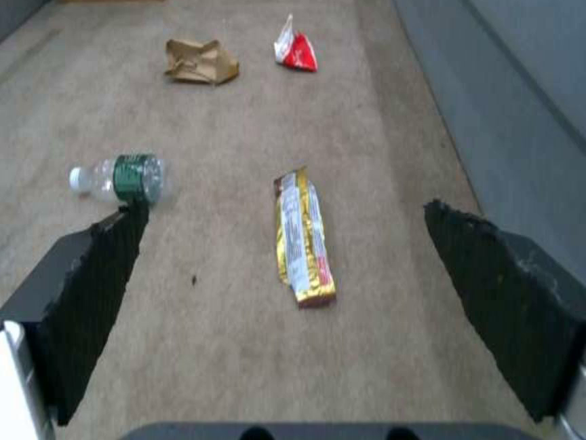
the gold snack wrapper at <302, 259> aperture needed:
6.9 centimetres
